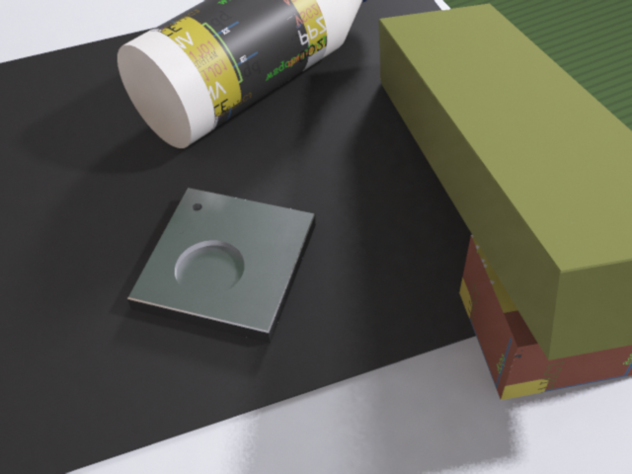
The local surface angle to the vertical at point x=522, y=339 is 90 deg.
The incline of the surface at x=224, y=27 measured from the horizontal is 24 deg.
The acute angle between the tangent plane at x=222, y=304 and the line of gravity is 90 deg.
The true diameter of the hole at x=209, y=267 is 3.1 cm.
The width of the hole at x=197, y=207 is 0.5 cm.
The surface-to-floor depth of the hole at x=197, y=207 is 0.4 cm.
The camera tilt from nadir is 40 deg.
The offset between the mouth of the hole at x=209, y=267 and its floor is 0.4 cm.
